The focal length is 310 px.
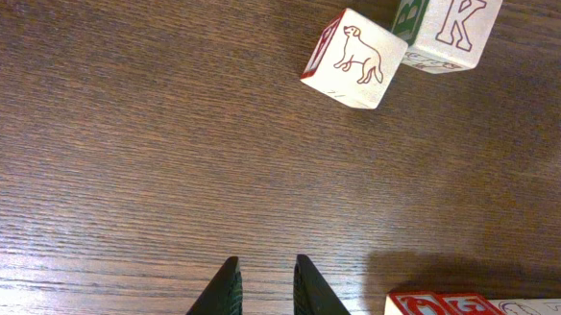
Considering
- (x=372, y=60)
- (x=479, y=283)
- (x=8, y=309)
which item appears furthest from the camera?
(x=479, y=283)

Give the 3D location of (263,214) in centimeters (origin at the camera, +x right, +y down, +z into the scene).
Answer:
(-0.9, 3.0, 16.4)

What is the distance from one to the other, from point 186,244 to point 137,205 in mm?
32

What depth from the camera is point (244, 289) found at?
17.1 cm

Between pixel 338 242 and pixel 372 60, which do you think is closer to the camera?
pixel 372 60

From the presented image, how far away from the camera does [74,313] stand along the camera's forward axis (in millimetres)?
160

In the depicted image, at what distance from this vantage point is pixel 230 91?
0.15m

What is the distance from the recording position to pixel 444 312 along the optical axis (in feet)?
0.56

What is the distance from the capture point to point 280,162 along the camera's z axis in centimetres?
16.1

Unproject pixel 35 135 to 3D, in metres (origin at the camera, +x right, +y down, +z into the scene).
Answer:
(-0.116, -0.010, 0.142)

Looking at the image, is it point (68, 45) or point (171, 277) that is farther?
point (171, 277)

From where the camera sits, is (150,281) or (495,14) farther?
(150,281)

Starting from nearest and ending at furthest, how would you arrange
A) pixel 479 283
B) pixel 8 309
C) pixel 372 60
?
pixel 372 60 < pixel 8 309 < pixel 479 283

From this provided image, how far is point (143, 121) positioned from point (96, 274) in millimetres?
84

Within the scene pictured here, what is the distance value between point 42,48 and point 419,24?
16.4cm

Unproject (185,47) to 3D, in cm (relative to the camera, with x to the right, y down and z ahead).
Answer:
(-4.4, -5.1, 14.5)

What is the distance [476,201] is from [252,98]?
140 mm

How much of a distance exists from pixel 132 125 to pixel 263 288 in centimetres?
11.1

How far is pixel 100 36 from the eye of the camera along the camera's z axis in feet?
0.46

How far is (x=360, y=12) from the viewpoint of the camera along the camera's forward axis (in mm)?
153

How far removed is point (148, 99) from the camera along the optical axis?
0.15m

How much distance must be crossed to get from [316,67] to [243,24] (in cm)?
4.5

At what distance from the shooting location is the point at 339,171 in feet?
0.54
